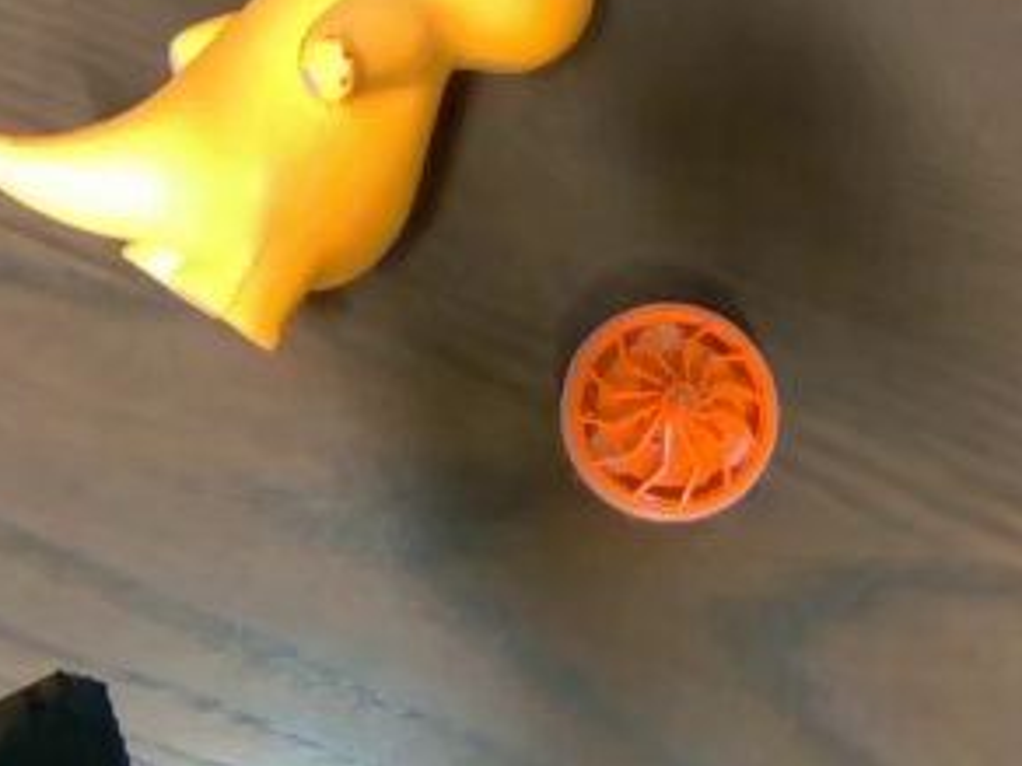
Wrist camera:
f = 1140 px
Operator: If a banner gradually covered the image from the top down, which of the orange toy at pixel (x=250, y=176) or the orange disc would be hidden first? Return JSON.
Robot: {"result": "the orange toy"}
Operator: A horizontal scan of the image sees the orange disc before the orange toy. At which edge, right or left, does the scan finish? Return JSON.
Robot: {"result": "left"}
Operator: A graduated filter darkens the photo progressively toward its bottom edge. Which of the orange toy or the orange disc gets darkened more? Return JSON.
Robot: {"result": "the orange disc"}
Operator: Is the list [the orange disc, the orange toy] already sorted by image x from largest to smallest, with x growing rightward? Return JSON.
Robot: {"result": "yes"}
